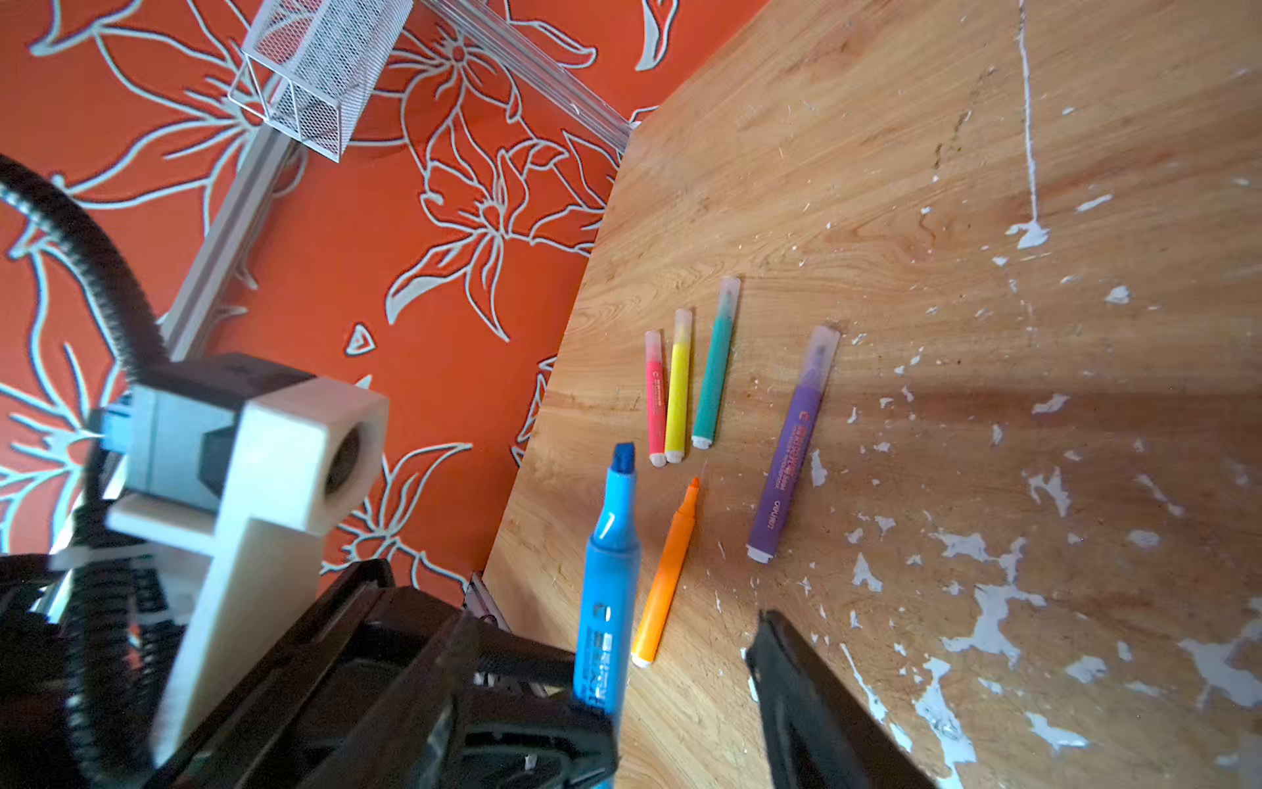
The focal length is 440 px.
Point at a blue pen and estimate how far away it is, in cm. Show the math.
Pixel: (611, 573)
Edges: (597, 708), (625, 443)
Span in the image = √((625 − 597)² + (708 − 443)²) = 266 px
True span ≈ 7.2 cm
Depth = focal length × true span ÷ span in the image = 440 × 7.2 ÷ 266 = 11.9 cm
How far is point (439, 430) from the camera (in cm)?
65.0
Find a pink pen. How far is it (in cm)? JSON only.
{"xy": [654, 384], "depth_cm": 40.2}
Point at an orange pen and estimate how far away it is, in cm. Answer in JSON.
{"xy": [685, 516], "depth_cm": 31.3}
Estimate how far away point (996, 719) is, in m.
0.158
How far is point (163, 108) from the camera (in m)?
0.510
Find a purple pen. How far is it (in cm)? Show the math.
Pixel: (804, 406)
Edges: (758, 561), (829, 327)
Span in the image = √((829 − 758)² + (561 − 327)²) = 245 px
True span ≈ 13.6 cm
Depth = focal length × true span ÷ span in the image = 440 × 13.6 ÷ 245 = 24.4 cm
